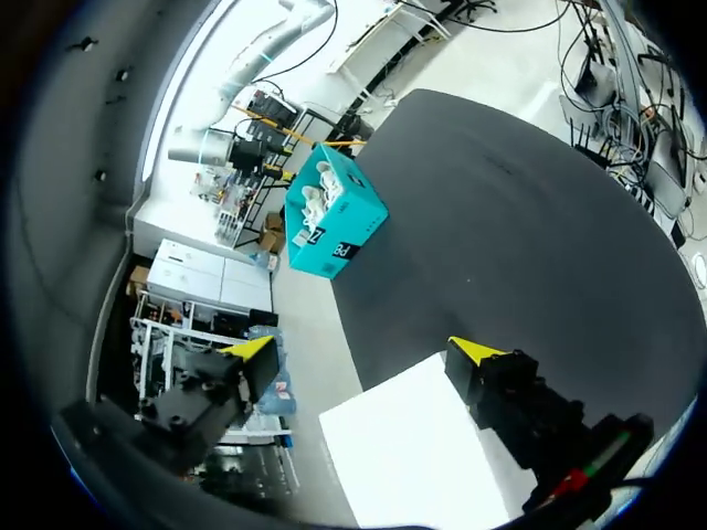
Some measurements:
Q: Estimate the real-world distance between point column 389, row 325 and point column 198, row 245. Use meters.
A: 3.50 m
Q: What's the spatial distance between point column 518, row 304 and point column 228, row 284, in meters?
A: 3.29 m
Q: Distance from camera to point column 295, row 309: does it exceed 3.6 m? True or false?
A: False
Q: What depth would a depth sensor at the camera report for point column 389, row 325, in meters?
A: 0.52 m
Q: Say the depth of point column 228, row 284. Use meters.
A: 2.85 m
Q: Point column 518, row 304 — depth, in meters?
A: 0.31 m
